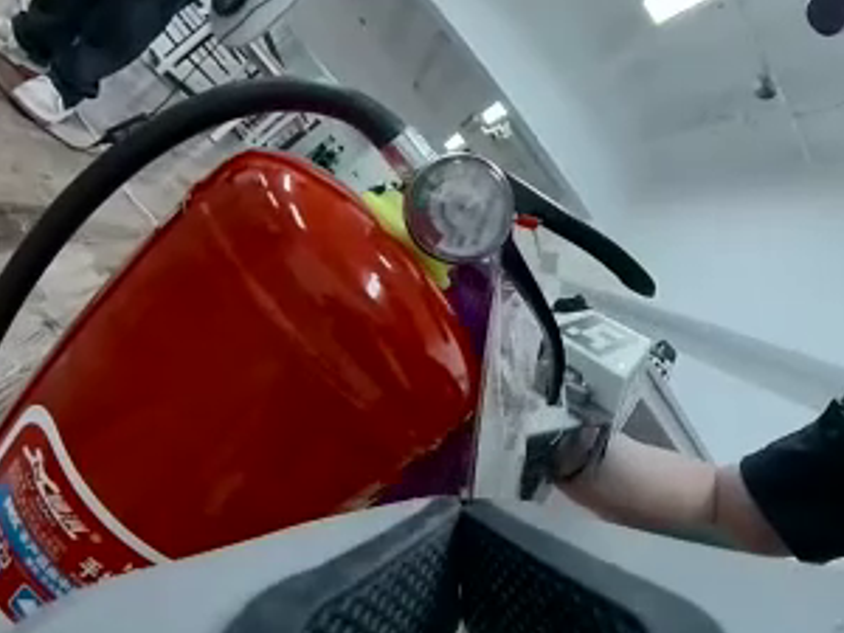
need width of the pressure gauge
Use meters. 0.036 m
